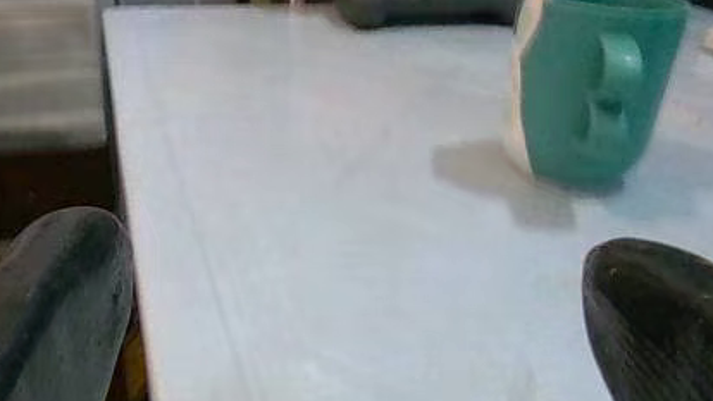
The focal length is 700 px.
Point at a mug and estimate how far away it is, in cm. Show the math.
Pixel: (584, 80)
Opposite edges: (512, 69), (662, 98)
Span in the image = √((662 − 512)² + (98 − 69)²) = 153 px
True span ≈ 7.4 cm
Distance from the camera = focal length × true span ÷ span in the image = 700 × 7.4 ÷ 153 = 33.9 cm
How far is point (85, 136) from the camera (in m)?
0.431
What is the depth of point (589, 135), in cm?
33.7
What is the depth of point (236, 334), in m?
0.250
